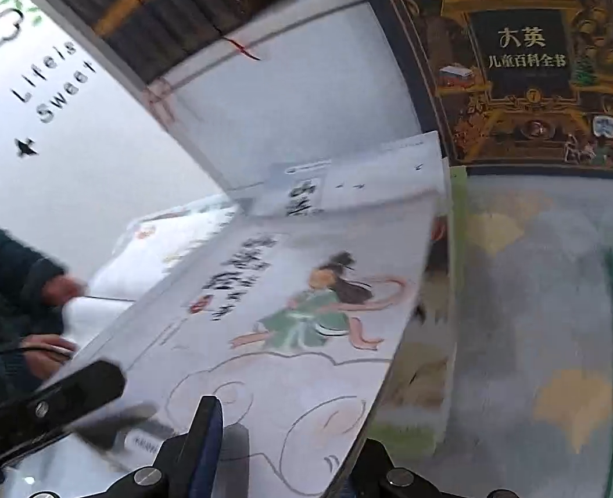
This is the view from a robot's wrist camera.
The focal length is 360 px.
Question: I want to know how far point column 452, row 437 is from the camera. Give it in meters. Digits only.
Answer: 0.172

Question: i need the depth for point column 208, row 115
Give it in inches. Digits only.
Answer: 14.8

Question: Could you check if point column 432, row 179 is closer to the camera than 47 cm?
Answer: yes

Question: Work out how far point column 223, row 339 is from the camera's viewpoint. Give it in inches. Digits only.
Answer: 6.0

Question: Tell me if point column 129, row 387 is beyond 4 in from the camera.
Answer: yes

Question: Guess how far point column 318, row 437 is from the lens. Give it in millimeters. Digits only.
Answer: 96

